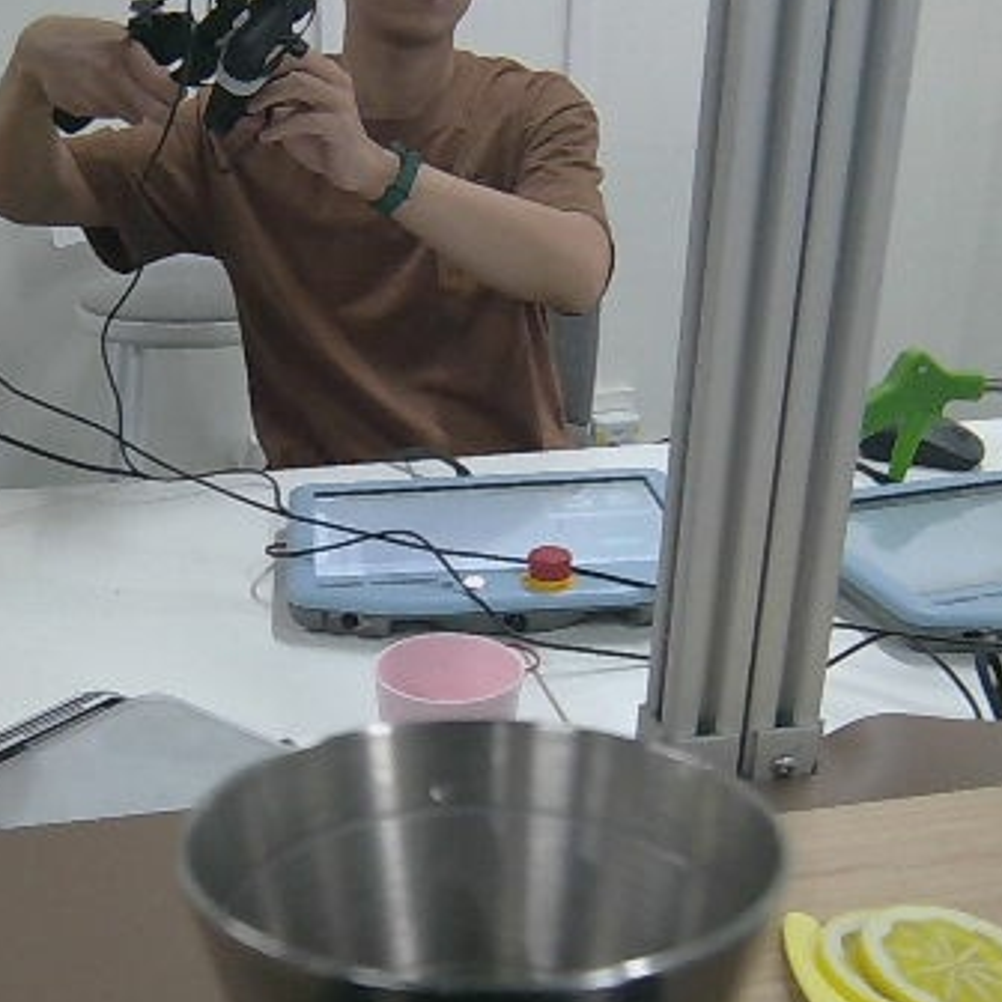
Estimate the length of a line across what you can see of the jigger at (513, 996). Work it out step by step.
Physical size ≈ 7.5 cm
Opposite edges: (228, 996), (729, 996)
Size in the image = 729 - 228 = 501 px
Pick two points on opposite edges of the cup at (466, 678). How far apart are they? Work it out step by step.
Physical size ≈ 7.4 cm
Opposite edges: (377, 678), (523, 678)
Size in the image = 523 - 377 = 146 px
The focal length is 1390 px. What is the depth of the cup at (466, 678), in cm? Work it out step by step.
Distance from the camera = focal length · physical size / size in the image = 1390 · 7.4 / 146 = 70.5 cm
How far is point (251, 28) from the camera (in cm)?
106.7
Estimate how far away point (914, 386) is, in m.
1.093
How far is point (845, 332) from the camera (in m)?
0.481
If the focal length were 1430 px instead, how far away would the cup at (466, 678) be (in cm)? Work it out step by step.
Distance from the camera = focal length · physical size / size in the image = 1430 · 7.4 / 146 = 72.5 cm
